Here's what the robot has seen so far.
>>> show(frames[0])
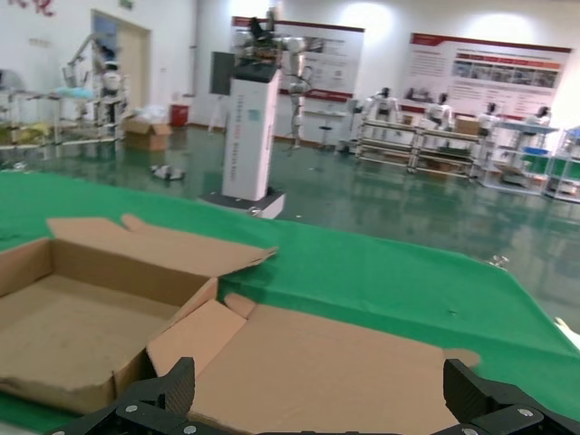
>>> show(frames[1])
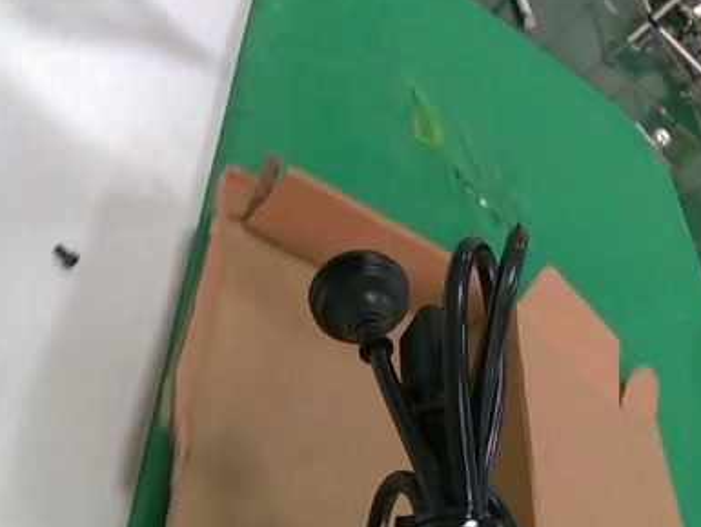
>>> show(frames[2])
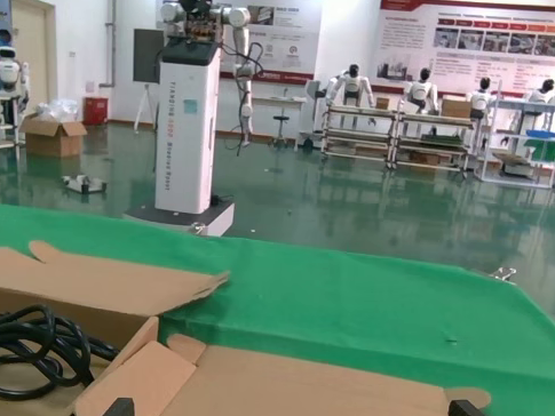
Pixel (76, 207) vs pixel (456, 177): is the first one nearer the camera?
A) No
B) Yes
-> B)
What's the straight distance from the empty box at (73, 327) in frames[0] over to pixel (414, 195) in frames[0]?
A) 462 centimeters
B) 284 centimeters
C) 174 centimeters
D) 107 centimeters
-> A)
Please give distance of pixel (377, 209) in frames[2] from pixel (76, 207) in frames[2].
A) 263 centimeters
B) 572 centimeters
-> A)
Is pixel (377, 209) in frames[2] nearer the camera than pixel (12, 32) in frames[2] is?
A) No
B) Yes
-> B)
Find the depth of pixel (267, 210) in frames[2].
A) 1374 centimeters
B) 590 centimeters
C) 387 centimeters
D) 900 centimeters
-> C)
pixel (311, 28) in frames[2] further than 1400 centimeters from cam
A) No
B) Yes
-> A)
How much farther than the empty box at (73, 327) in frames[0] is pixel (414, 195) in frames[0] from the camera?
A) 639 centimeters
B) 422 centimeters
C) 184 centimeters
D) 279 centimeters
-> B)
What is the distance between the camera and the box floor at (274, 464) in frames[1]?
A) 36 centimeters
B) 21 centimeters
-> A)
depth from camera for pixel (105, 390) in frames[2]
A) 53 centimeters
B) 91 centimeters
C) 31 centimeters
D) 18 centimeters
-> C)
